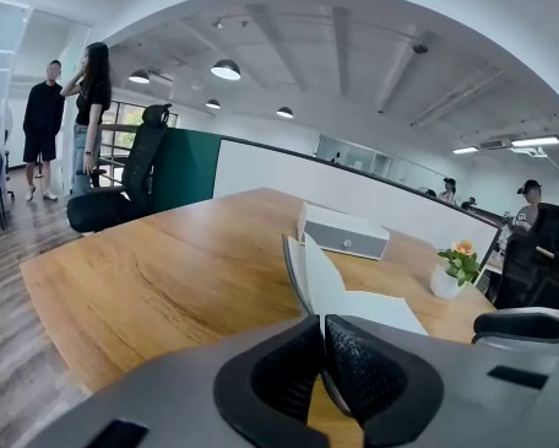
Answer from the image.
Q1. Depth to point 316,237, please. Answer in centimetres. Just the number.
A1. 43.6

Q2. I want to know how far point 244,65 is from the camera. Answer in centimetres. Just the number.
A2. 282.9

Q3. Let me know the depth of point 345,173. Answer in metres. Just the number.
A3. 0.821

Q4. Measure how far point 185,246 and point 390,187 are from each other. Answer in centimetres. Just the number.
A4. 84.4

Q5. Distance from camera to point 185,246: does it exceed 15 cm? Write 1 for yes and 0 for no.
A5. 1

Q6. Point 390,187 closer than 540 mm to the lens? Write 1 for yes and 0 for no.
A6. 0

